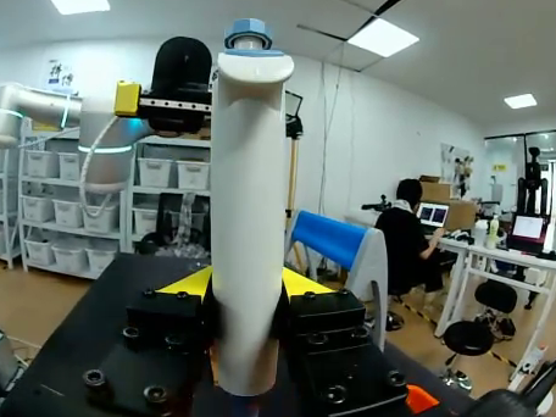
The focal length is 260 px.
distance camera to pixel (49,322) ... 43.2 in
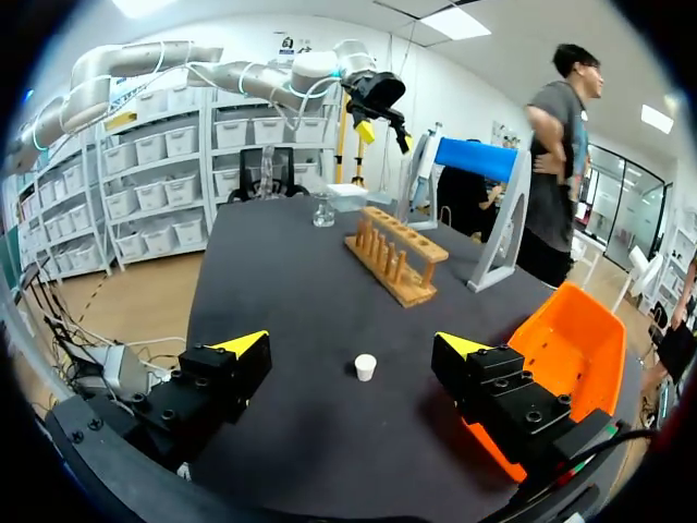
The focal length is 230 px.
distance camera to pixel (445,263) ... 18.6 in
